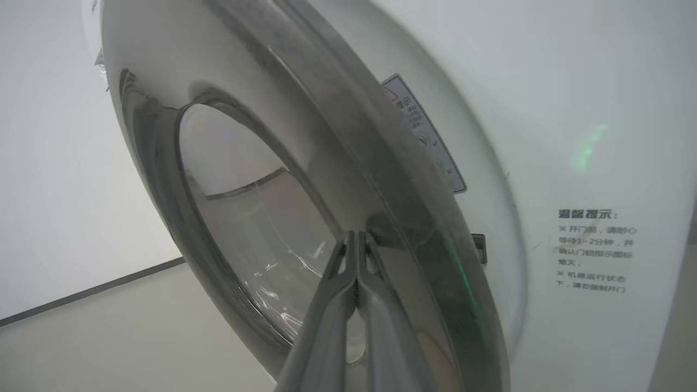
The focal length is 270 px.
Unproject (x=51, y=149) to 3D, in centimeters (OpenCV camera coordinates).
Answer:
(-136.8, -20.9, 116.6)

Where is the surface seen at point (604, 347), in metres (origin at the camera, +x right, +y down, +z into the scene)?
(0.120, 0.071, 0.118)

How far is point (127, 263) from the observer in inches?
52.93

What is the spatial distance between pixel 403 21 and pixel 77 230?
1.81m

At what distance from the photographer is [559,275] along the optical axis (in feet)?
0.39

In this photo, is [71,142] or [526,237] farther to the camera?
[71,142]

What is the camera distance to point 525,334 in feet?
0.46

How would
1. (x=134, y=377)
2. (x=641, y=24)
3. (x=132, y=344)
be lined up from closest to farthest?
(x=641, y=24)
(x=134, y=377)
(x=132, y=344)

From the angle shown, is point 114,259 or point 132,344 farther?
point 114,259

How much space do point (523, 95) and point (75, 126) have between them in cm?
174.9

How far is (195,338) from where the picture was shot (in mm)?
860

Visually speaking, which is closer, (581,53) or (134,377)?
(581,53)

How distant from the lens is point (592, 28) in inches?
3.20

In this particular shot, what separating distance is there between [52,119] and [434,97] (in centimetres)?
175.5

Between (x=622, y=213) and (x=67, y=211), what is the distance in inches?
73.07

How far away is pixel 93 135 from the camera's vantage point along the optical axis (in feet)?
4.01

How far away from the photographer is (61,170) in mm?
1189

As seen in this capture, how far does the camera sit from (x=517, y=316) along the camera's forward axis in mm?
137

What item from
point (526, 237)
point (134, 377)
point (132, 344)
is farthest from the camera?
point (132, 344)

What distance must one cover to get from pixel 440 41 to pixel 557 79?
0.04 meters

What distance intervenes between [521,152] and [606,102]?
3.0 cm

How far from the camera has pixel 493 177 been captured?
119mm

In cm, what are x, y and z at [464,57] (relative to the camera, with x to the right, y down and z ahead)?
(4.7, -5.5, 10.5)
